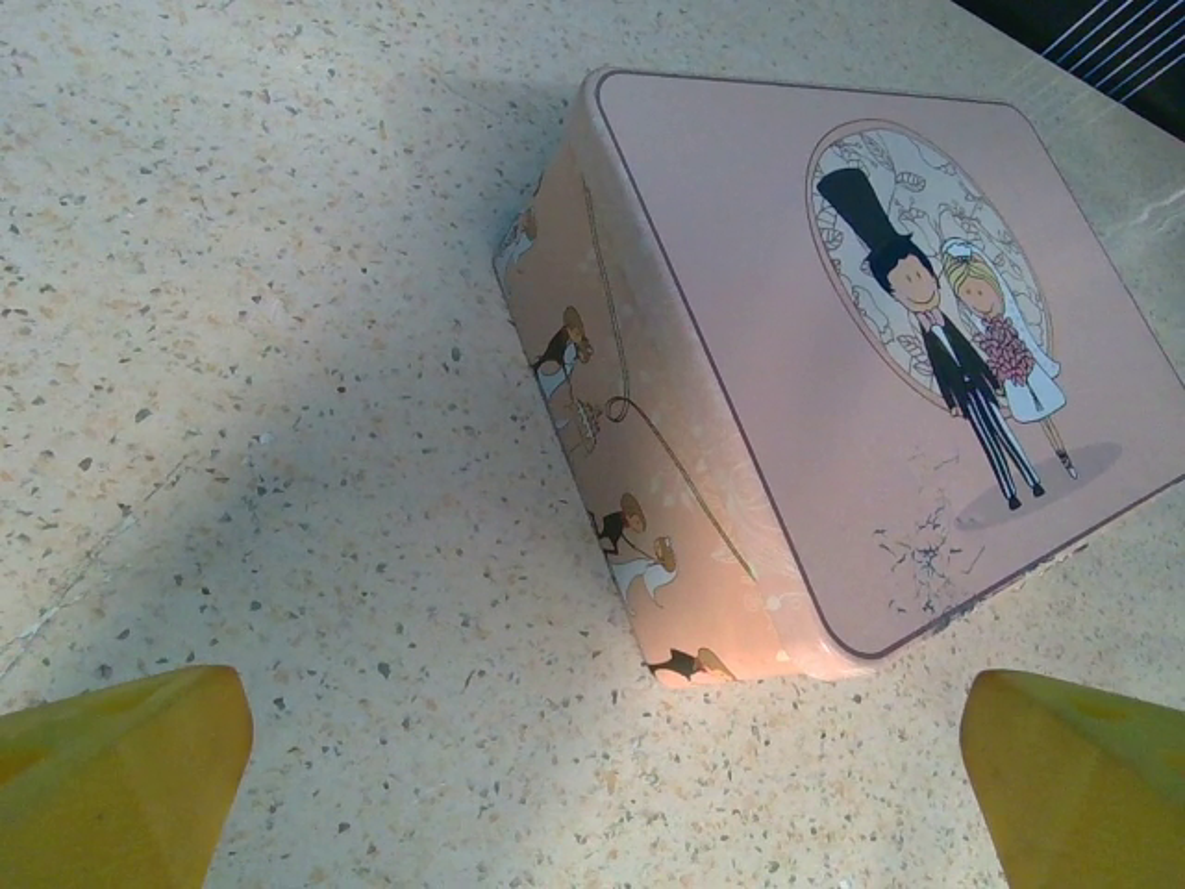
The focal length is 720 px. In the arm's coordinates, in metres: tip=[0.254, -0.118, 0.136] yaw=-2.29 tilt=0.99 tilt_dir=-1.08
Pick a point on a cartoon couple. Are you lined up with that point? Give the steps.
Cartoon couple: at (1013, 371)
Going straight down, the gripper lands at: (385, 739)
Gap right in the image ≈ 0.178 m
Gap up in the image ≈ 0.117 m
Image right, in the arm's axes = (cos(yaw), sin(yaw)) = (cos(-2.29), sin(-2.29)) = (-0.659, -0.752)
Image up, in the arm's axes = (-sin(yaw), cos(yaw)) = (0.752, -0.659)
Move = gap right × image right + gap up × image up = 0.178 × (-0.659, -0.752) + 0.117 × (0.752, -0.659) = (-0.029, -0.211) m
Target = tip + move = (0.254, -0.118) + (-0.029, -0.211) = (0.225, -0.329) m
Length of the move = √((-0.029)² + (-0.211)²) = 0.213 m
Lined up (within 0.02 m)? 0.213 ≥ 0.02, so no
